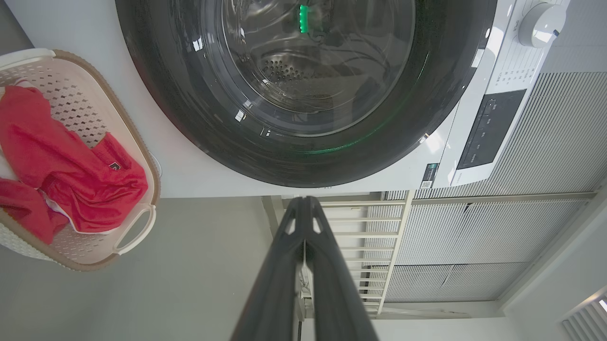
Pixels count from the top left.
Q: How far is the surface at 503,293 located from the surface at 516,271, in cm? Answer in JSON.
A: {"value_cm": 41.7}
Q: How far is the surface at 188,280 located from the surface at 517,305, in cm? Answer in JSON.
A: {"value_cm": 333.8}
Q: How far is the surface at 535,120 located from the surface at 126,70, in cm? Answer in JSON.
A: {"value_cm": 212.3}
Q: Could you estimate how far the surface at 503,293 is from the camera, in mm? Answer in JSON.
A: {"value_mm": 2599}
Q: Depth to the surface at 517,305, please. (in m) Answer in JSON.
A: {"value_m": 2.434}
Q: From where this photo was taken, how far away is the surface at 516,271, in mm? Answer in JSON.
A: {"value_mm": 2371}
